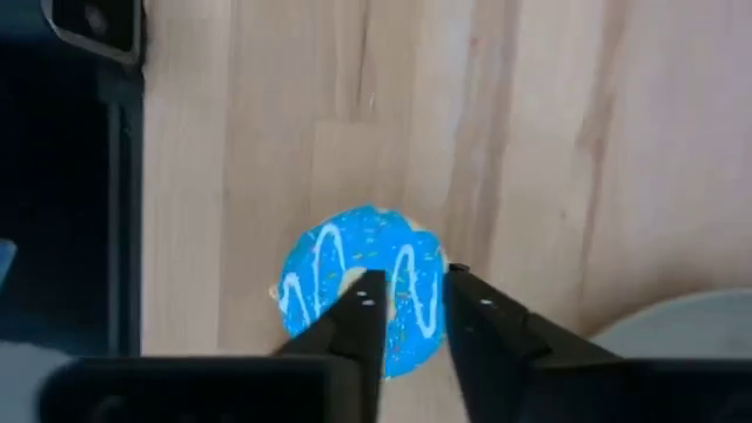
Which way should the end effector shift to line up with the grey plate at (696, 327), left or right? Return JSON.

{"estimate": "right"}

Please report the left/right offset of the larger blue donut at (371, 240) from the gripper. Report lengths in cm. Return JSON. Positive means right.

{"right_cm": -1.3}

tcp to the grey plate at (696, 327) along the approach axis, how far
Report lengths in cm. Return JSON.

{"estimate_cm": 5.6}

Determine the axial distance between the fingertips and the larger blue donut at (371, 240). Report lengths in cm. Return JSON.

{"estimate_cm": 5.7}

